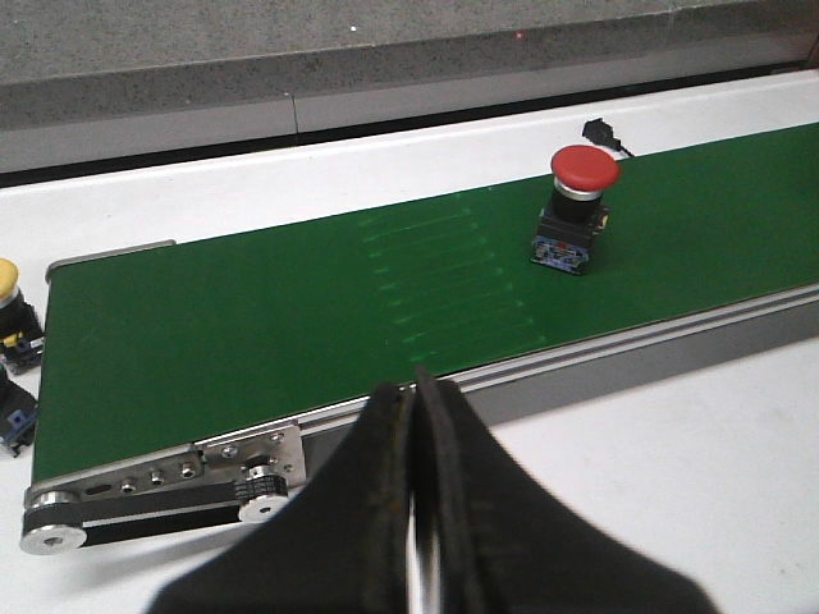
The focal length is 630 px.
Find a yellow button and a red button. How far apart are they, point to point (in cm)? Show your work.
Yellow button: at (9, 274), depth ≈ 38.8 cm
Red button: at (584, 166), depth ≈ 35.4 cm
Difference in the image plane ≈ 34.9 cm
Depth difference = 38.8 - 35.4 = 3.4 cm
Distance = √(difference in the image plane² + depth difference²) = √(34.9² + 3.4²) = 35.1 cm
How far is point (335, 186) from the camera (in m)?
0.563
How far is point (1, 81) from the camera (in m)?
0.491
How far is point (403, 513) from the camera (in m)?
0.080
